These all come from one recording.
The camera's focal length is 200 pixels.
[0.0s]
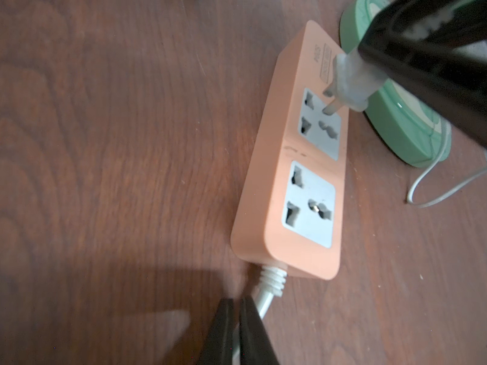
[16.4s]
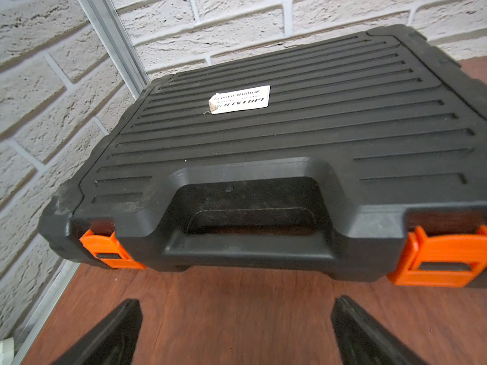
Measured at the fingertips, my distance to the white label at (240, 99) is 17.8 centimetres.
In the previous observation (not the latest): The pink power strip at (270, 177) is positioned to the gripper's right.
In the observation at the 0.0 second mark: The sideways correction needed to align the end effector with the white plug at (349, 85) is 5.3 centimetres to the right.
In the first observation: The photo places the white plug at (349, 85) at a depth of 9.9 centimetres.
